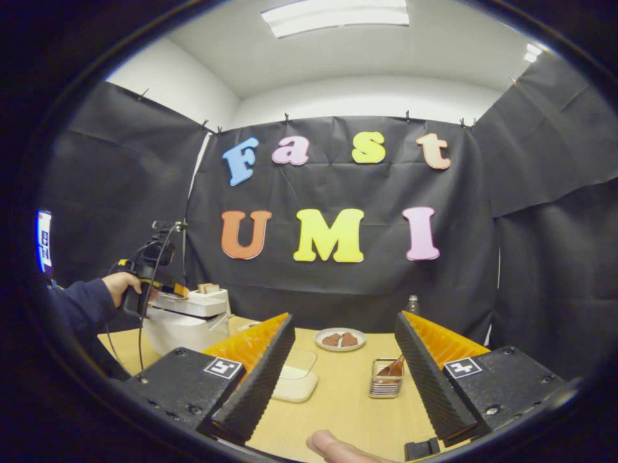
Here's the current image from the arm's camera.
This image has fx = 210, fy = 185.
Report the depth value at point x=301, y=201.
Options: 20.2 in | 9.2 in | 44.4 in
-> 44.4 in
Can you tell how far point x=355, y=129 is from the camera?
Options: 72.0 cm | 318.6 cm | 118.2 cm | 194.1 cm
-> 118.2 cm
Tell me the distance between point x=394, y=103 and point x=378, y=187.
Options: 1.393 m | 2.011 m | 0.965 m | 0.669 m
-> 0.965 m
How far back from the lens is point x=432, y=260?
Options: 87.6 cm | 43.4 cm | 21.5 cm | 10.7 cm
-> 87.6 cm
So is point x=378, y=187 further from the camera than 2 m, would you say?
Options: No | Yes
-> No
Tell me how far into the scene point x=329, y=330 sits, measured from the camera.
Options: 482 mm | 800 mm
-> 800 mm
